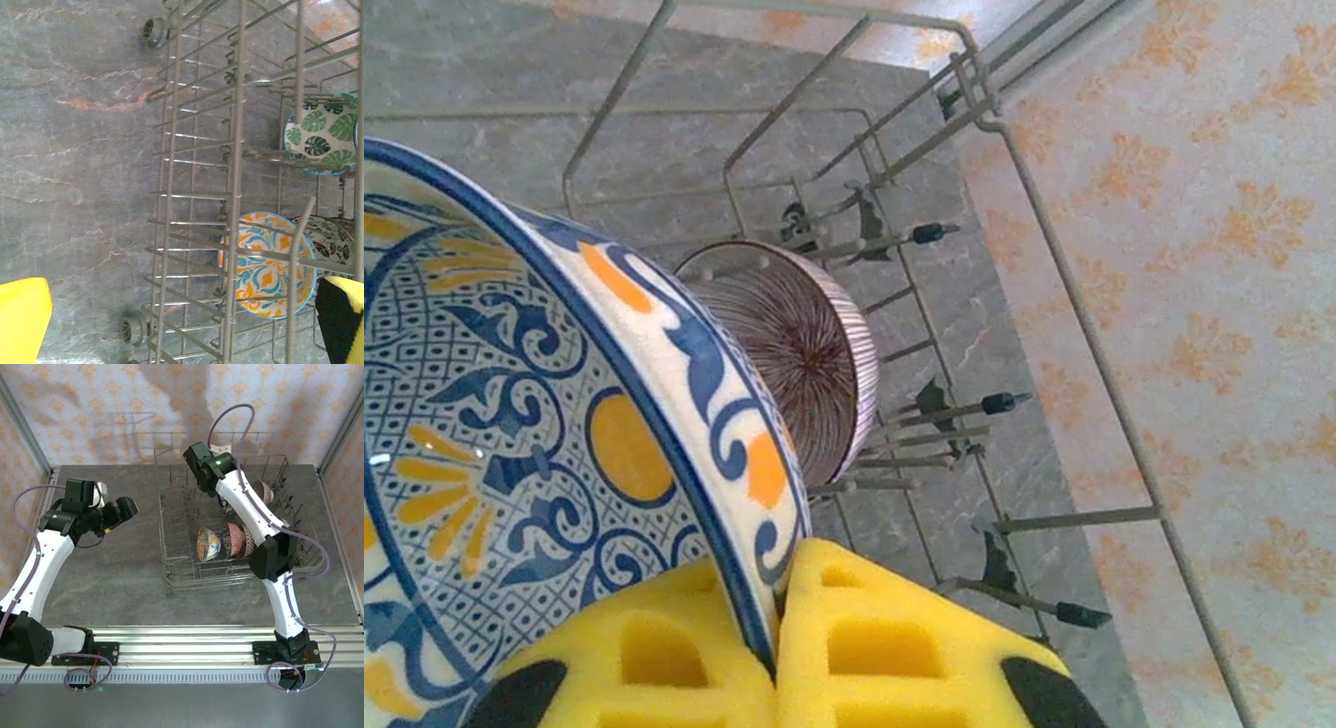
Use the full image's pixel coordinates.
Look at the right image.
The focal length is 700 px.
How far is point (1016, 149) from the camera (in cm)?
29.9
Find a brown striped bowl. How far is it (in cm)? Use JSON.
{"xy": [799, 352], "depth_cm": 32.1}
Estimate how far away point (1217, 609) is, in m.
0.484
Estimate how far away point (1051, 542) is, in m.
0.472
